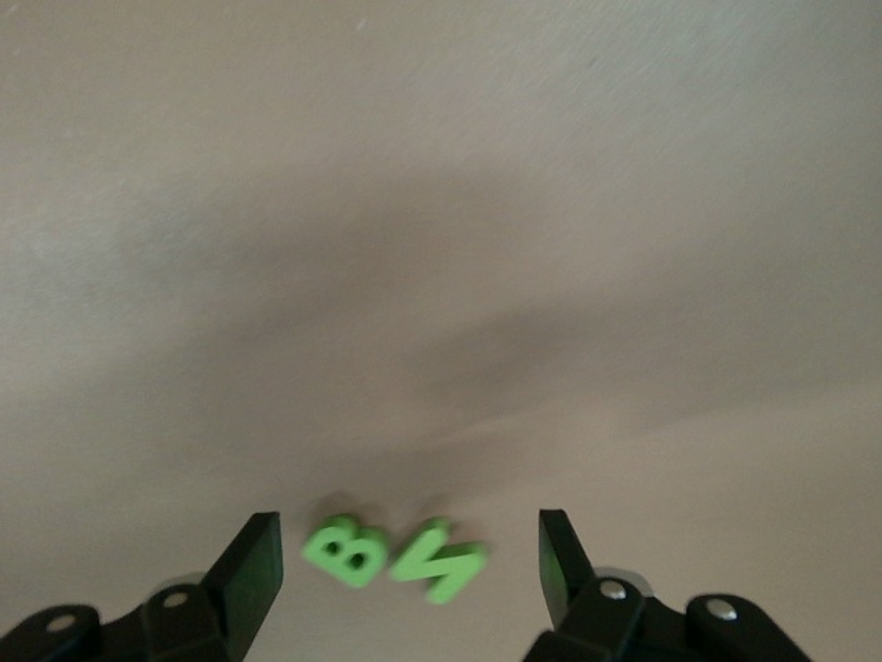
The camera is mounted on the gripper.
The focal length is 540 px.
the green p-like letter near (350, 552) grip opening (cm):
3.1
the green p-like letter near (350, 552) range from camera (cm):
22.3
